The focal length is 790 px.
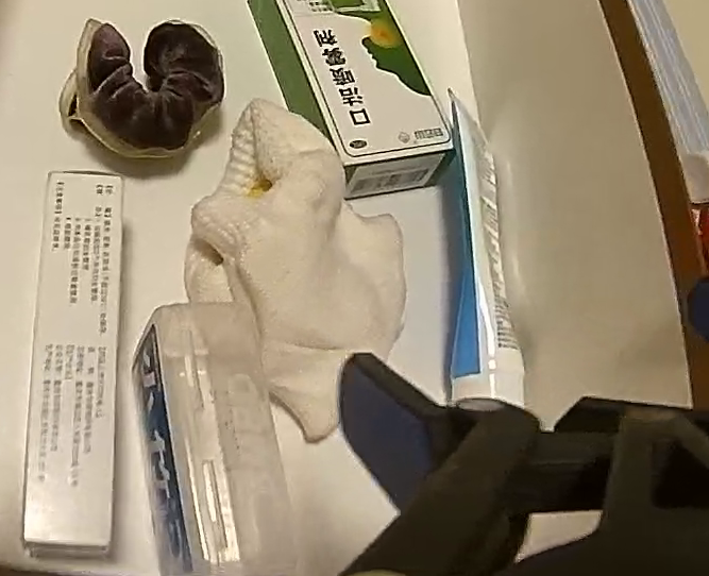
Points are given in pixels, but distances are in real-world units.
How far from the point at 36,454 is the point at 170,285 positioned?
0.093 meters

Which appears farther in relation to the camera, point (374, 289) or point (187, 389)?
point (374, 289)

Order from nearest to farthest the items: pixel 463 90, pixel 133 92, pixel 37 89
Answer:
pixel 133 92
pixel 37 89
pixel 463 90

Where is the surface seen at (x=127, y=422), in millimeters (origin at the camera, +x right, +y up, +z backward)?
(-76, -47, -261)

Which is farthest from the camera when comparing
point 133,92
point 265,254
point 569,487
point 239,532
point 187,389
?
point 133,92

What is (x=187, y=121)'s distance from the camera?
286 millimetres

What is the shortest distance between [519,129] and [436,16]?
0.096 metres

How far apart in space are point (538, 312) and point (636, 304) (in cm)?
6.5

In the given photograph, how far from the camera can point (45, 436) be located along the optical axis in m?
0.214

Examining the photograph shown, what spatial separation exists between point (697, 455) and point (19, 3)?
1.079 ft

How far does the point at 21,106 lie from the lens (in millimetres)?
296

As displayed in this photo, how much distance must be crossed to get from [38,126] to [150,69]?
0.051 m

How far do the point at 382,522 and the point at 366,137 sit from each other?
14.5cm

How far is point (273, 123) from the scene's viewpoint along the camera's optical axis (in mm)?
273

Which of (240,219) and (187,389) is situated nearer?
(187,389)

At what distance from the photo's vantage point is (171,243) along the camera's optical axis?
293mm

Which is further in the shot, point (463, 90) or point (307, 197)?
point (463, 90)

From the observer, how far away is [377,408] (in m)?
0.131

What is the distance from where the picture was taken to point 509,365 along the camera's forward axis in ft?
0.944

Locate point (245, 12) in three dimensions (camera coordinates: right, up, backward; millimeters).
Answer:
(-48, 128, -351)

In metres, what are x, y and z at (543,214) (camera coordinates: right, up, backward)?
(0.075, 0.027, -0.306)

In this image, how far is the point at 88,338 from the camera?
230mm

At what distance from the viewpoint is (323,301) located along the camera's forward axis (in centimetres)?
26.2
